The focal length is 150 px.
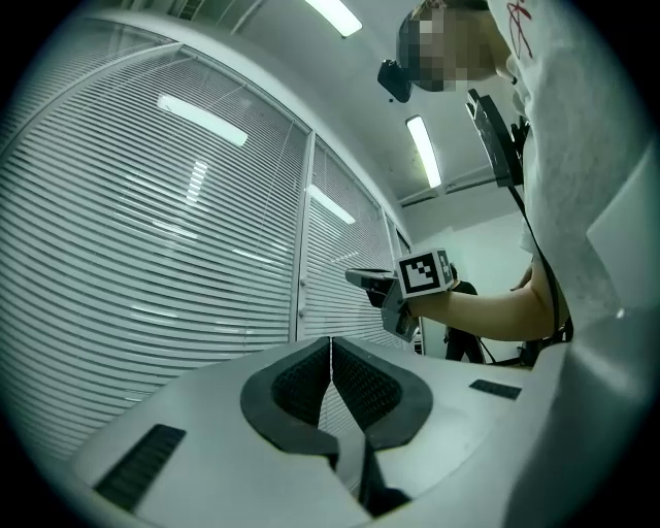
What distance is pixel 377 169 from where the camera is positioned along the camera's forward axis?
233.4 cm

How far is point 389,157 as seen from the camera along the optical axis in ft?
7.454

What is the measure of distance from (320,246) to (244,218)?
347 mm

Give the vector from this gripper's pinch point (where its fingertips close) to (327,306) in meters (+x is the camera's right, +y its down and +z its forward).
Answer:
(-0.021, 0.129, 0.532)

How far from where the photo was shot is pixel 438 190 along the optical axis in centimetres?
258.6

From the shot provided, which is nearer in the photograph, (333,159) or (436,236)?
(333,159)

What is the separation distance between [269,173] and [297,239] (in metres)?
0.323

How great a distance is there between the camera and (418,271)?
0.707 ft

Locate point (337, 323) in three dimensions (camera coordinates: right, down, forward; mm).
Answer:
(32, 264, 661)

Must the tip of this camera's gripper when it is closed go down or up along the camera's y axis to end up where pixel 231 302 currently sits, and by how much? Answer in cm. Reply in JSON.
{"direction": "down", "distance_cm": 5.6}

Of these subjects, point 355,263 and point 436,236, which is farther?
point 436,236

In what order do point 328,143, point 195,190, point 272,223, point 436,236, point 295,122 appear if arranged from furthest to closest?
point 436,236 → point 328,143 → point 295,122 → point 272,223 → point 195,190

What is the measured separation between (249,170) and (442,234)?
277.2 centimetres

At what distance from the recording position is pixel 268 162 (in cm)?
60.3

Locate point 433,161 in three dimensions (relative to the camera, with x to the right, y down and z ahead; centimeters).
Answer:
(121.8, -121.2, 145.0)

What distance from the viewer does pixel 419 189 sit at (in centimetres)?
279.2

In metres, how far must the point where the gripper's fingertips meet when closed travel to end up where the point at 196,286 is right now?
0.411

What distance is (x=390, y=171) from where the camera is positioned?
2528 mm

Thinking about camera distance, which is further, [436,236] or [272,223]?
[436,236]

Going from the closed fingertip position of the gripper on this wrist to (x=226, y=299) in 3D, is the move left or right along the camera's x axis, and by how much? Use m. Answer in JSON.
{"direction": "left", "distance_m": 0.295}

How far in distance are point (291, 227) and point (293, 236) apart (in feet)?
0.135

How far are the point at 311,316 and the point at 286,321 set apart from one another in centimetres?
10.1

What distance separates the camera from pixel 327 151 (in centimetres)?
106.3

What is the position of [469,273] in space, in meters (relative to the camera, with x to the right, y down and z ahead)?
(2.166, 0.159, 1.953)

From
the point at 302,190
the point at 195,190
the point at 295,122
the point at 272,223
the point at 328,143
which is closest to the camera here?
the point at 195,190

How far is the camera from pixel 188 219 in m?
0.332

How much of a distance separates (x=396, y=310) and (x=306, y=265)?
40.6 centimetres
